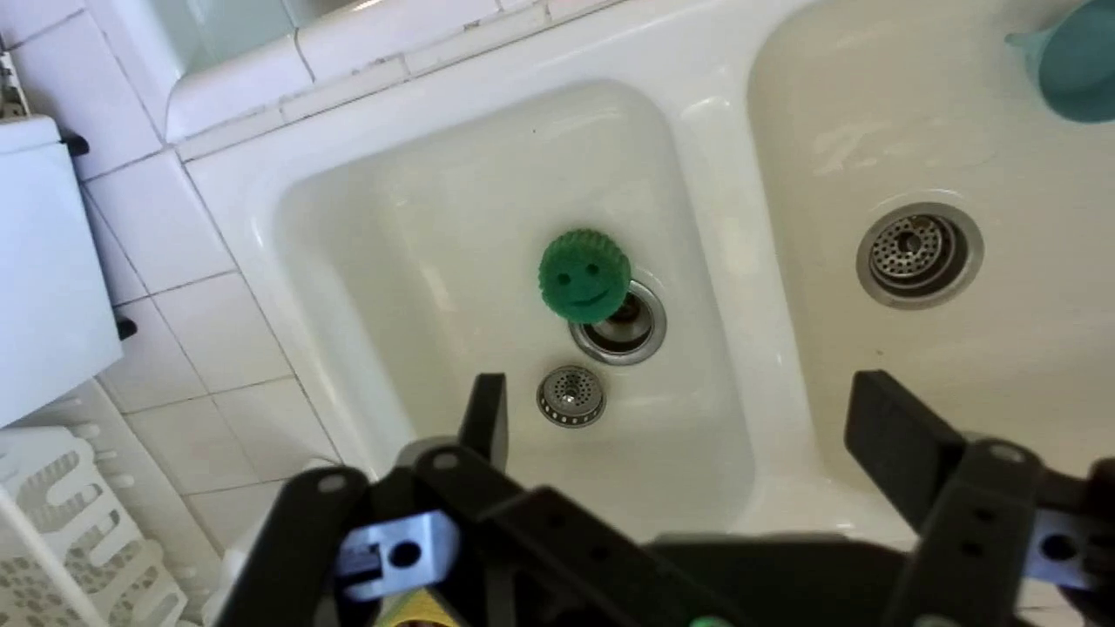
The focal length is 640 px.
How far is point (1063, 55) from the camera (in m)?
0.52
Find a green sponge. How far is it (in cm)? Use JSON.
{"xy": [586, 266], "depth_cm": 67.4}
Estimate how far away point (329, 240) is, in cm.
62.0
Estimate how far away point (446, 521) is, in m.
0.11
